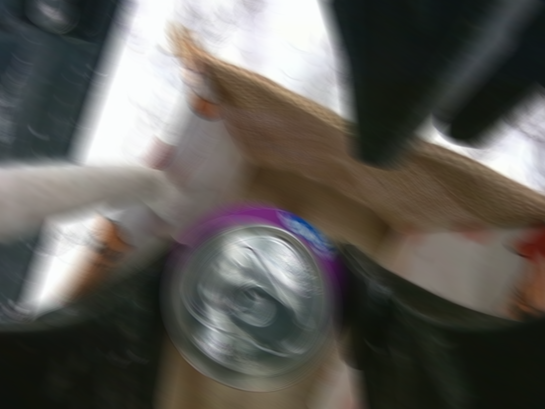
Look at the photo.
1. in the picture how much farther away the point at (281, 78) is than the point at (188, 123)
5.8 inches more distance.
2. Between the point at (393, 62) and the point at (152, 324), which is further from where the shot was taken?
The point at (152, 324) sits farther back.
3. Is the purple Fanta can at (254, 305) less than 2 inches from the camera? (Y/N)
N
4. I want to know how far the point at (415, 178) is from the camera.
Depth: 5.0 inches.
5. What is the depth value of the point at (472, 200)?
That's 4.5 inches.
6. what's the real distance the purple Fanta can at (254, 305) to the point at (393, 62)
It's about 3.1 inches.
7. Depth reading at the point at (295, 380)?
It's about 9.1 inches away.
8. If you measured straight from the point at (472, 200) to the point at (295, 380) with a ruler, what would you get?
It's about 7.0 inches.
